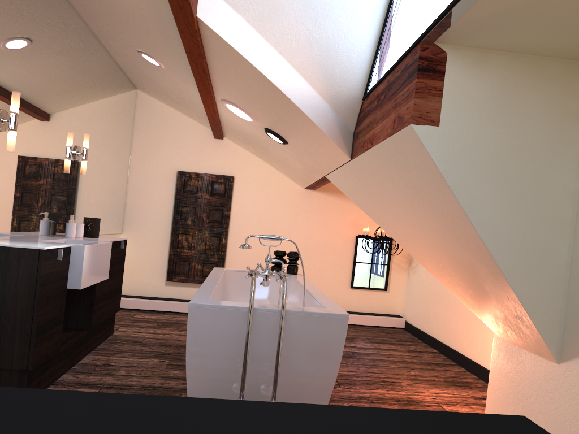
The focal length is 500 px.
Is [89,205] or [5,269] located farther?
[89,205]

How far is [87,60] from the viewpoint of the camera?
403 cm

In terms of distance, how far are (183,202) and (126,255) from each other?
89 centimetres

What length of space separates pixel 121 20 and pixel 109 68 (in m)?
1.43

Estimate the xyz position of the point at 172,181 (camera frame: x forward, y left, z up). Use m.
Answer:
(5.81, 1.35, 0.65)

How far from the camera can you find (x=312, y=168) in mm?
4497

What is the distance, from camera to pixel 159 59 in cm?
385

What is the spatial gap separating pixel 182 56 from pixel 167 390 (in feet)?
7.23

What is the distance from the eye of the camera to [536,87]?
7.29 feet

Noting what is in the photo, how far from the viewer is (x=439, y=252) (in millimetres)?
2820

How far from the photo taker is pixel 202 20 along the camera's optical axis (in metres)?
2.55

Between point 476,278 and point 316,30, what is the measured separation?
5.33 feet

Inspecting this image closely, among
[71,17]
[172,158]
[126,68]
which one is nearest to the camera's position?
[71,17]

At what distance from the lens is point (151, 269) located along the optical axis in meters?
5.81

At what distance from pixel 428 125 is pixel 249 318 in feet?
4.00

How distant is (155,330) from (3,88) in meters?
2.59

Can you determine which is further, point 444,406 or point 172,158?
point 172,158

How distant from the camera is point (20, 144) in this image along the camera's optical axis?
9.83 ft

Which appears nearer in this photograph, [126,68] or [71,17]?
[71,17]

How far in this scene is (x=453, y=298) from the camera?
469 centimetres

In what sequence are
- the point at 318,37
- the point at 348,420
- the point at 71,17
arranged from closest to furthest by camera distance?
the point at 348,420, the point at 318,37, the point at 71,17

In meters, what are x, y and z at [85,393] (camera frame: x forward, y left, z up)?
(0.79, 0.32, -0.24)

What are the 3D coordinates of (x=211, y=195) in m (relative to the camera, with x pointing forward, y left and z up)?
(5.80, 0.91, 0.48)
